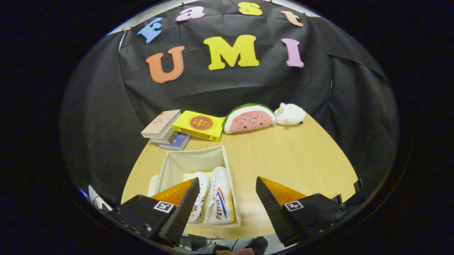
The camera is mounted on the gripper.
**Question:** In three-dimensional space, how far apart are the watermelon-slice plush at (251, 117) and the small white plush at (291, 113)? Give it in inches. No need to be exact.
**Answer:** 9in or so.

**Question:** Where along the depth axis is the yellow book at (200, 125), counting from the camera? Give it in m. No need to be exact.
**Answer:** I'd say 0.59m.

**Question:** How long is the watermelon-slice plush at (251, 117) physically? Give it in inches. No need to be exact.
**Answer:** That's around 11in.

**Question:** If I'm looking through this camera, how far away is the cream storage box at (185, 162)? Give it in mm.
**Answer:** 344mm from the camera.

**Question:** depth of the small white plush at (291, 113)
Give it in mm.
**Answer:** The camera is 570mm from the small white plush at (291, 113).

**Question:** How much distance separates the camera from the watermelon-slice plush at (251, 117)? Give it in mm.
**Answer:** Around 574mm.

